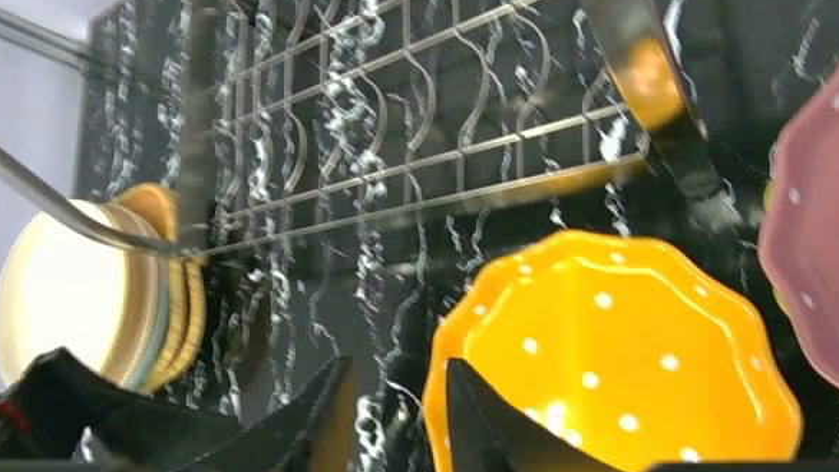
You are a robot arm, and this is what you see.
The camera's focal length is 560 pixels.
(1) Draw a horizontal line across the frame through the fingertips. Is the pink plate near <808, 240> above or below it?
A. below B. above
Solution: B
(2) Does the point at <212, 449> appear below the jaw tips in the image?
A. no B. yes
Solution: B
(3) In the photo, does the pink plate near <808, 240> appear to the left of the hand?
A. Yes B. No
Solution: B
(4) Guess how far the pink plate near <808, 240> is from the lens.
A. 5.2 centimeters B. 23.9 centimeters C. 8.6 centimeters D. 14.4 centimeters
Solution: B
